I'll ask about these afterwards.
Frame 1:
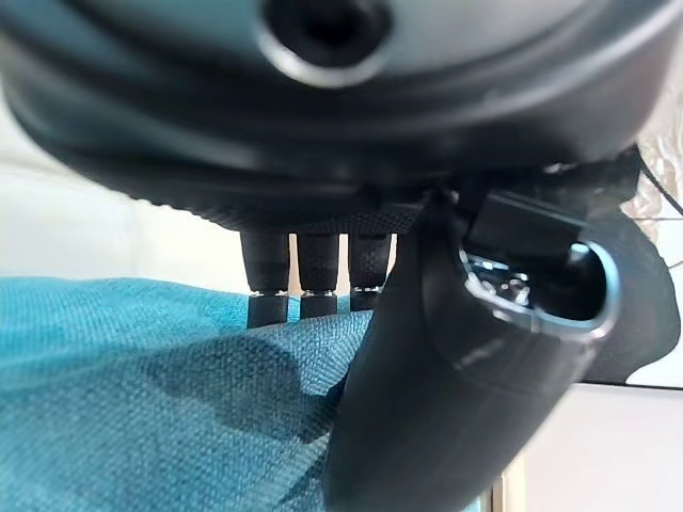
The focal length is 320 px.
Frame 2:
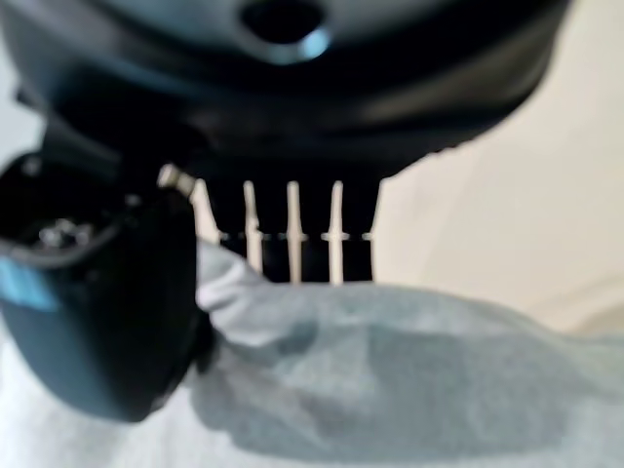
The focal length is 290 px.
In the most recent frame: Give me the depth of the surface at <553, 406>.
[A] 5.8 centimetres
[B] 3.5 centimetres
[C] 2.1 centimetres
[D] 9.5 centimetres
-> [D] 9.5 centimetres
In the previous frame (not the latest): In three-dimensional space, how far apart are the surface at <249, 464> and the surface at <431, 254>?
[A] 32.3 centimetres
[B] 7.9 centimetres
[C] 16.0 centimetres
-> [B] 7.9 centimetres
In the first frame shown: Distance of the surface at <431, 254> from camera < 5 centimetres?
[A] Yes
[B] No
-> [B] No
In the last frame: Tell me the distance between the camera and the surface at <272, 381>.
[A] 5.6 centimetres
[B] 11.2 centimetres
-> [B] 11.2 centimetres
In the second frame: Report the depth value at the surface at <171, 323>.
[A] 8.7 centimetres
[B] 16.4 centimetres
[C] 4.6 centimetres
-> [A] 8.7 centimetres
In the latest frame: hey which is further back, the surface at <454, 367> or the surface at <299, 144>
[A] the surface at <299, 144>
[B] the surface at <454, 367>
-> [B] the surface at <454, 367>
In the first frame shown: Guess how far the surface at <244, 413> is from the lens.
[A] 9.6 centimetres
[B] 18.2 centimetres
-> [A] 9.6 centimetres
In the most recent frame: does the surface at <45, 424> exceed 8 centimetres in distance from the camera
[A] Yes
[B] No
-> [A] Yes
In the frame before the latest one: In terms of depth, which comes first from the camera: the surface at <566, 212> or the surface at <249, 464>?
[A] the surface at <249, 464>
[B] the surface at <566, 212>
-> [B] the surface at <566, 212>
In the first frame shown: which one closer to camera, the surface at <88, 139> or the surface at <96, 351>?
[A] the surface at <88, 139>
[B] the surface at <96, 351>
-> [A] the surface at <88, 139>
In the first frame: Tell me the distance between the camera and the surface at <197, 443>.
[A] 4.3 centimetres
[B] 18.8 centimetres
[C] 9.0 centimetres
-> [C] 9.0 centimetres
